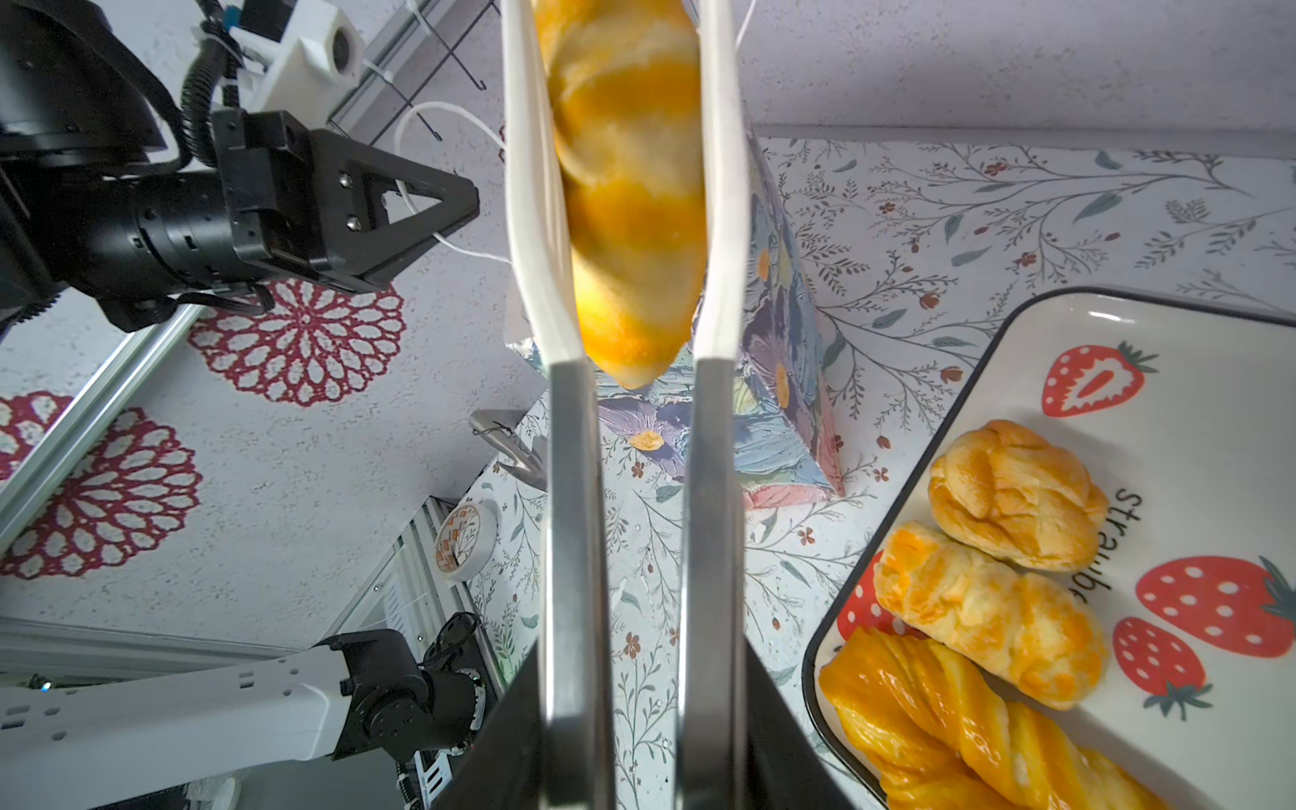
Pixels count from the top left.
Checking: how far is the white tray at (1163, 434) from the loaf at (1006, 617)? 15.8 cm
In this image, is the loaf at (1006, 617) narrower than 4 cm? Return a boolean. False
